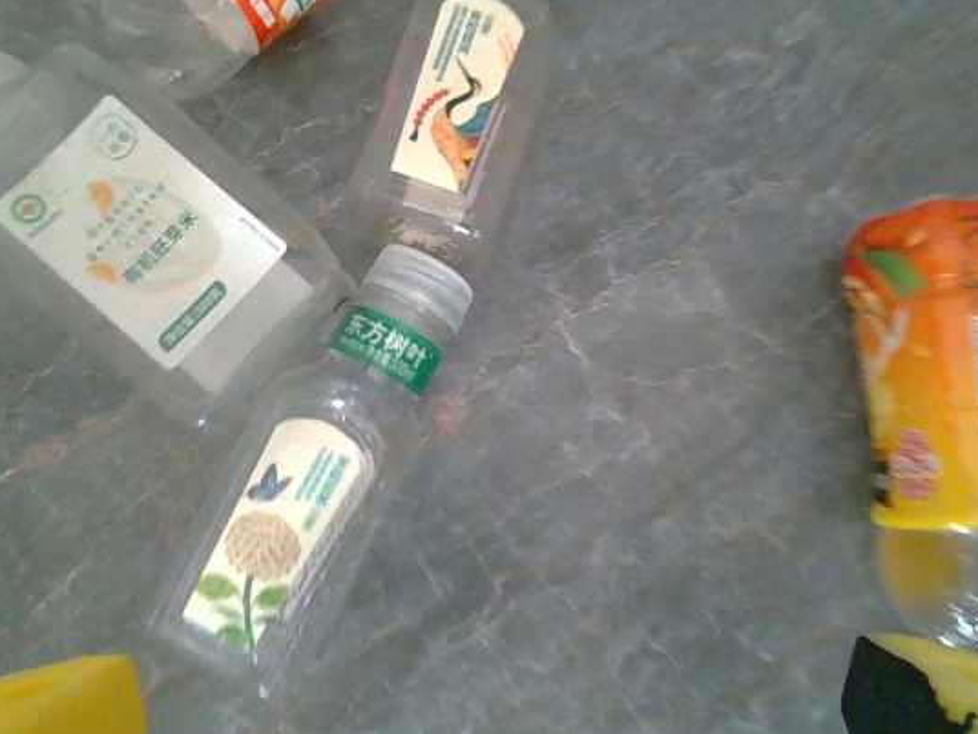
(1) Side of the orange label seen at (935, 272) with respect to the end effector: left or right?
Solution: Right.
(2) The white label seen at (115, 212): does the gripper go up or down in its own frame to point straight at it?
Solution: Up.
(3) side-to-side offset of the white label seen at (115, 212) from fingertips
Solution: 133 millimetres left.
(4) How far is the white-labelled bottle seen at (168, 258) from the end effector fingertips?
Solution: Around 211 millimetres.
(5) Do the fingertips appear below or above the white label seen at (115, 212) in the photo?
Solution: Below.
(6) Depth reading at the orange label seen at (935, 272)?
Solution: Around 266 millimetres.
